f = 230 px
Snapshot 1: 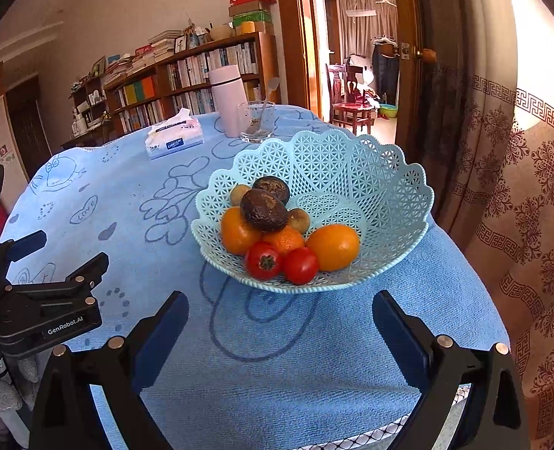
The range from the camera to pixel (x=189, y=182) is 0.33m.
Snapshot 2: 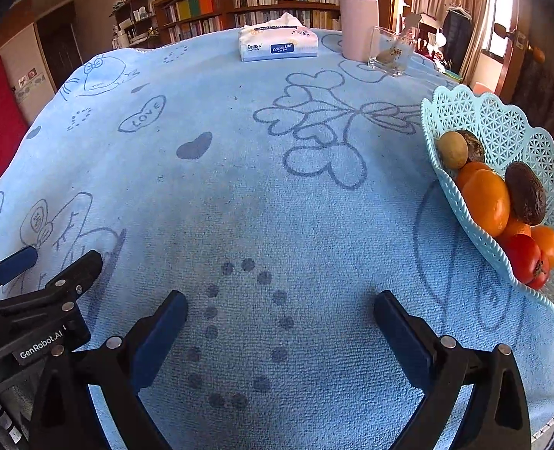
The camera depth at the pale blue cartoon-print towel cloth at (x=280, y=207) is 0.14m.
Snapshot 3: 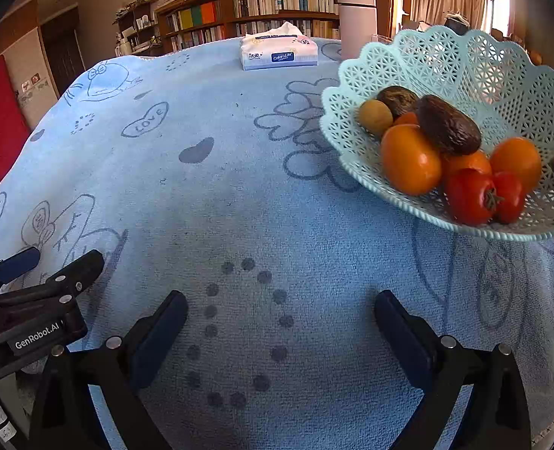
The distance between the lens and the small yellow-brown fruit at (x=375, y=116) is 0.14m.
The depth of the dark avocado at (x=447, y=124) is 0.09m.
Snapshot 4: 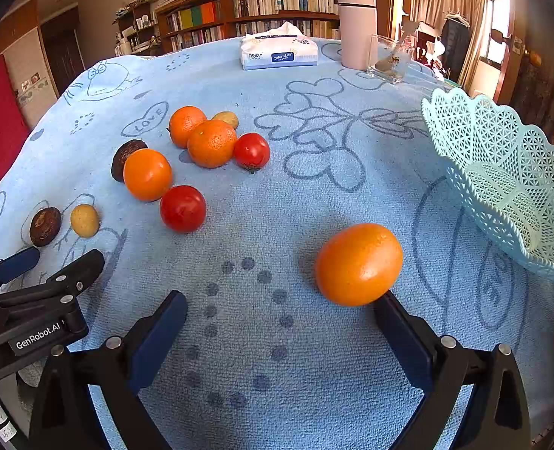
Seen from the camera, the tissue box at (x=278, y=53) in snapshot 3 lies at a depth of 0.30m.
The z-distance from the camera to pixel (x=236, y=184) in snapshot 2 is 0.15m.
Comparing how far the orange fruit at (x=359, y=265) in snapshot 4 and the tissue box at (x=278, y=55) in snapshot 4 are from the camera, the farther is the tissue box.
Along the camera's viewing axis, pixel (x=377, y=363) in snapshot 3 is 0.08m out.
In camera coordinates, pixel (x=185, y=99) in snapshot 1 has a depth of 1.39m.
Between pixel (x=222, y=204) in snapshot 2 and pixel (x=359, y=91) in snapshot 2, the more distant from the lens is pixel (x=359, y=91) in snapshot 2.
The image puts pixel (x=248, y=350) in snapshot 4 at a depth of 0.09m.
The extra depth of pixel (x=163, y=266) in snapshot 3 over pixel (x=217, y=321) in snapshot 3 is 0.02m.
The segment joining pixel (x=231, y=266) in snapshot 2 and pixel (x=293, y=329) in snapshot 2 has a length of 0.05m.
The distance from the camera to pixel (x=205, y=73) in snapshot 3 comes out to 0.32m.
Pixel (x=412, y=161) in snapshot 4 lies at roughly 0.17m from the camera.
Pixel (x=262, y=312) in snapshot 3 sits 0.10m from the camera.
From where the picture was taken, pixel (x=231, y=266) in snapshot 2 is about 0.12m away.
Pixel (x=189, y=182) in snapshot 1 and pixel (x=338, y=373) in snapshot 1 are 0.31m apart.
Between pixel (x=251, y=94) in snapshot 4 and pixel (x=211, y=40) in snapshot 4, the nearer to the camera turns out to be pixel (x=251, y=94) in snapshot 4.
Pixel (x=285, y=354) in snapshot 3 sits 0.09m from the camera.
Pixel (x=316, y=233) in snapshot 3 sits 0.13m from the camera.
